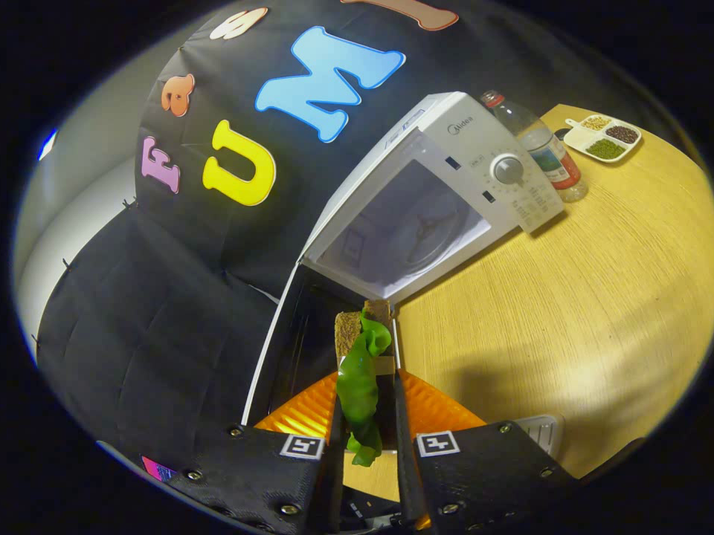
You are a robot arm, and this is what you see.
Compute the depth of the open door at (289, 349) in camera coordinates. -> approximately 277 millimetres
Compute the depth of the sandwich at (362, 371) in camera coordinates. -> approximately 102 millimetres
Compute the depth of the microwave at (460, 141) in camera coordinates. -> approximately 207 millimetres
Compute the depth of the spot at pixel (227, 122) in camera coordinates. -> approximately 530 millimetres
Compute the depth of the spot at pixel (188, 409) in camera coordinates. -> approximately 609 millimetres
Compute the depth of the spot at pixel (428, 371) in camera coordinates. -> approximately 338 millimetres
